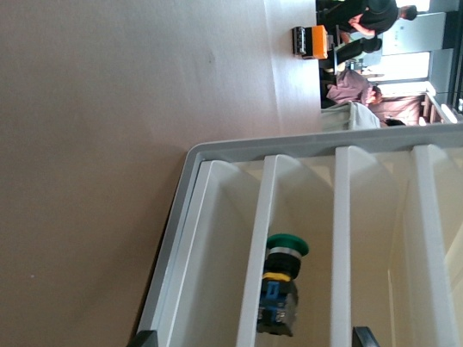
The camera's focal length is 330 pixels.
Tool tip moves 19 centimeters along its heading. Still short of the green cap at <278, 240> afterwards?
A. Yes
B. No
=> B
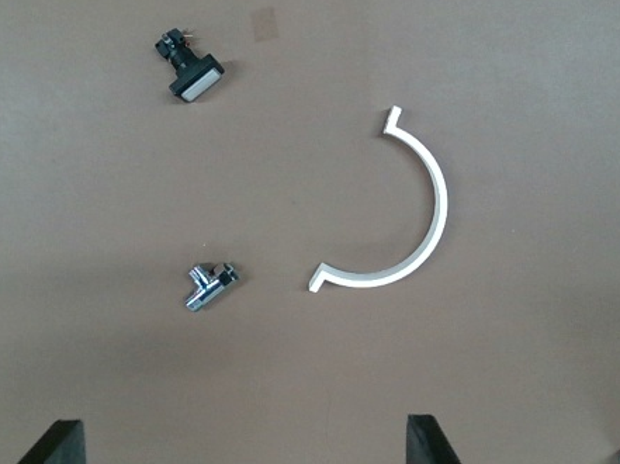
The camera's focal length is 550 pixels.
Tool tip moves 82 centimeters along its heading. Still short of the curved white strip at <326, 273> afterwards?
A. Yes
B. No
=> B
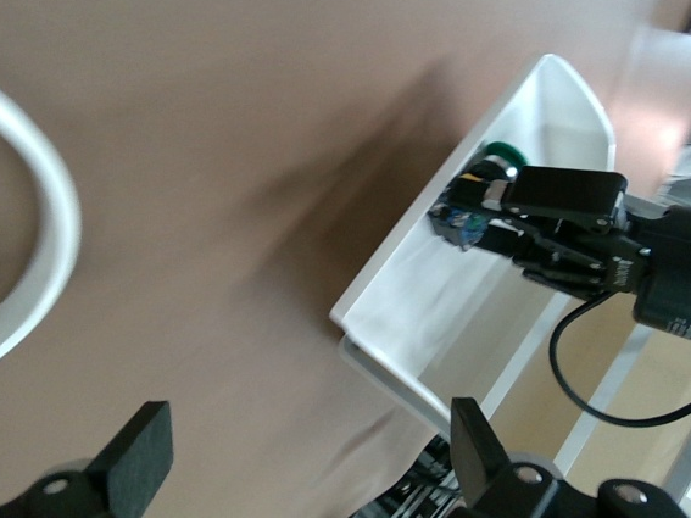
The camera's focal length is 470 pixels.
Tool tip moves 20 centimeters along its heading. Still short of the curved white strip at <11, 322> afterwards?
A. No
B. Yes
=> A
